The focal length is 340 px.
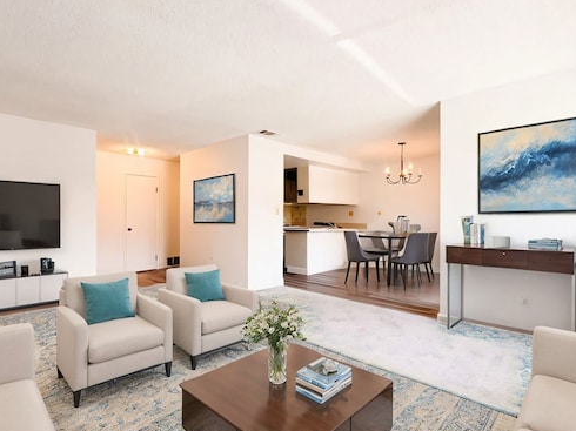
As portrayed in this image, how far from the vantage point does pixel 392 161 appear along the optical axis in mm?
7903

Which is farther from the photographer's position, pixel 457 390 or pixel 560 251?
pixel 560 251

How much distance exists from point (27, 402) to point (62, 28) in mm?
2423

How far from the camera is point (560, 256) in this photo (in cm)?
294

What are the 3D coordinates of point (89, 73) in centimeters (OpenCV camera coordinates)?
(-186, -134, 324)

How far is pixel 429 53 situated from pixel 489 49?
1.59 feet

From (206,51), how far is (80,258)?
4.01 meters

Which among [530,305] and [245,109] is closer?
[530,305]

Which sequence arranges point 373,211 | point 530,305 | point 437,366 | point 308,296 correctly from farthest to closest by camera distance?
point 373,211
point 308,296
point 530,305
point 437,366

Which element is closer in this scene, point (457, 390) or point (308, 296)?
point (457, 390)

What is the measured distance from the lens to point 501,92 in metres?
3.52

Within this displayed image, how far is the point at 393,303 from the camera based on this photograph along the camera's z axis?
4.63 m

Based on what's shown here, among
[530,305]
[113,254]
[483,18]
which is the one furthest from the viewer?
[113,254]

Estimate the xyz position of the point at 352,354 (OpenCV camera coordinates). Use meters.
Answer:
(0.57, 1.23, 2.98)

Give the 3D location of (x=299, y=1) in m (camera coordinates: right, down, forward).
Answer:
(0.08, -1.37, 2.15)

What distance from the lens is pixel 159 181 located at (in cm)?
774

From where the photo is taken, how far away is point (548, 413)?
1.41 metres

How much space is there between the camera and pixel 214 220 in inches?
245

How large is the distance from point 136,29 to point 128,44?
0.25m

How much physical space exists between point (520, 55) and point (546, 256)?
1.79 metres

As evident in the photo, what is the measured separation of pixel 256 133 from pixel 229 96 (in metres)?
1.66

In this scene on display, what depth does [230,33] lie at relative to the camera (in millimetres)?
2534

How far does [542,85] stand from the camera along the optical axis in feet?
10.7
